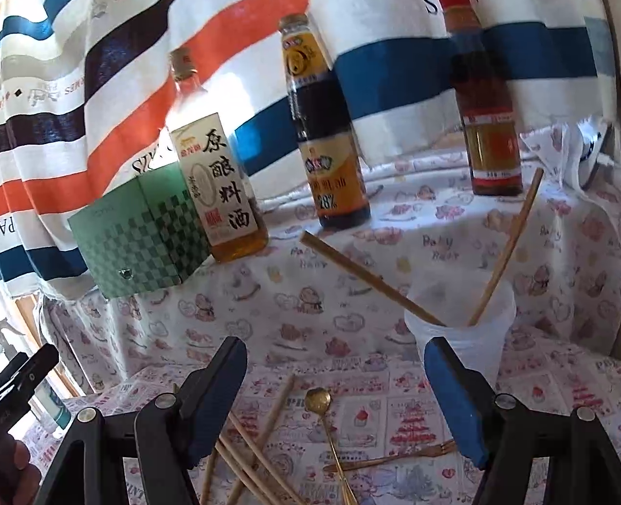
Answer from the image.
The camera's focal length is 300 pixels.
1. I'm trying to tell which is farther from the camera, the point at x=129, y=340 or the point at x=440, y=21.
point at x=129, y=340
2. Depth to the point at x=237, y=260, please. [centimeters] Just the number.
33.1
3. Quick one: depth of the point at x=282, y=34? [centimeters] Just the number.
25.8
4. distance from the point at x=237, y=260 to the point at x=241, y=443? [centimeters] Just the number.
20.1
